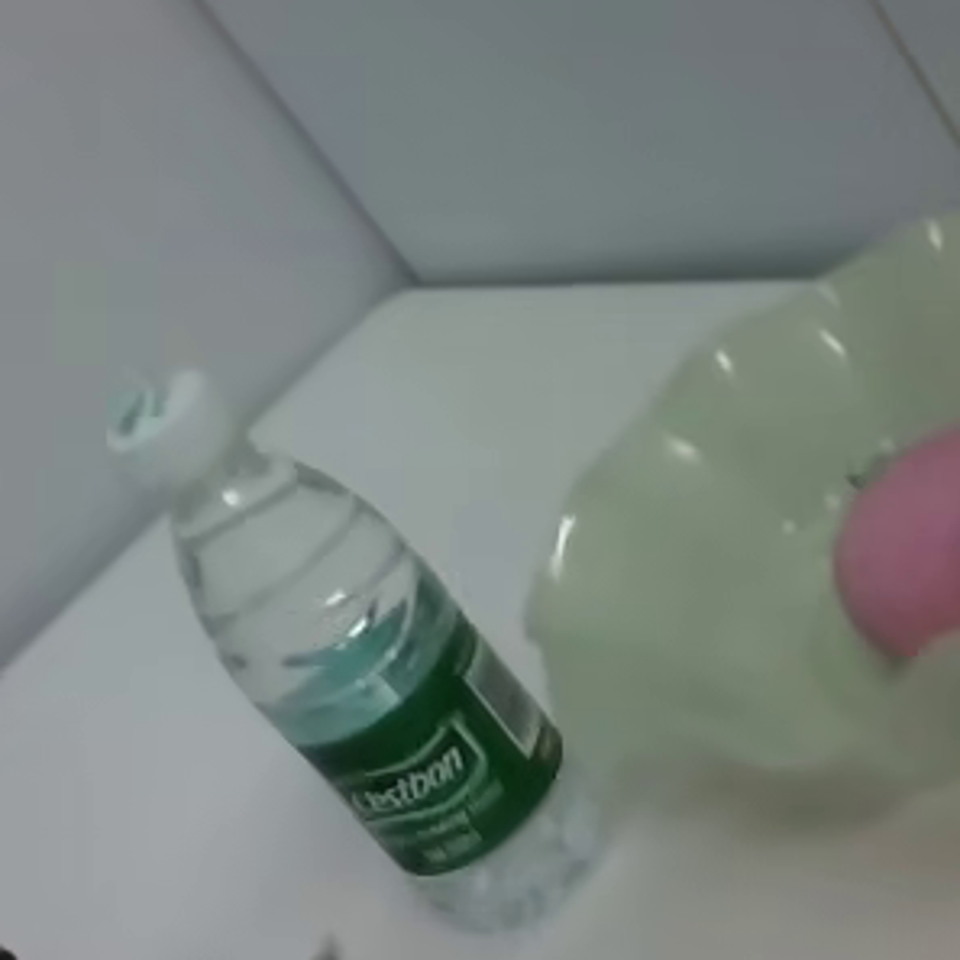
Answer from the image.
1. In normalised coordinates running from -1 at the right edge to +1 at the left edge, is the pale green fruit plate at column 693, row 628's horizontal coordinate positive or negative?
negative
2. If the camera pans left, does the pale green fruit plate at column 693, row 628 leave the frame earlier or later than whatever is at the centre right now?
earlier
